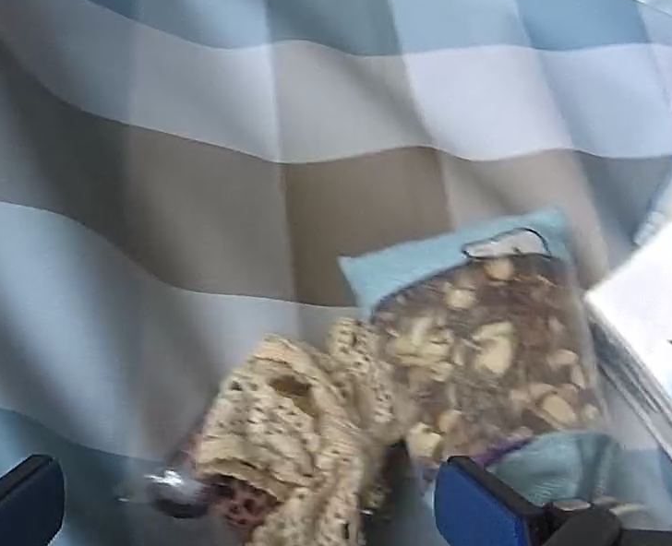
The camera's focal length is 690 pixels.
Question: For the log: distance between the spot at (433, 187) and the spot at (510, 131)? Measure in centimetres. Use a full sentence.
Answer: The straight-line distance between the spot at (433, 187) and the spot at (510, 131) is 4.9 cm.

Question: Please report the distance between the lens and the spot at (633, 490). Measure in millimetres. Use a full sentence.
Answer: The spot at (633, 490) has a depth from the camera of 207 mm.

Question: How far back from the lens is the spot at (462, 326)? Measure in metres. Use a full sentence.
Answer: In this image, the depth of the spot at (462, 326) is roughly 0.205 m.

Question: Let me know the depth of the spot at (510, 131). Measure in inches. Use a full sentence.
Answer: The spot at (510, 131) is at a depth of 10.9 in.

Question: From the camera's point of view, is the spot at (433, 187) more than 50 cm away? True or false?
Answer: false

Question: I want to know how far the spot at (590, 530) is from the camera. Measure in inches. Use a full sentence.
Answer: The spot at (590, 530) sits 3.7 in from the camera.

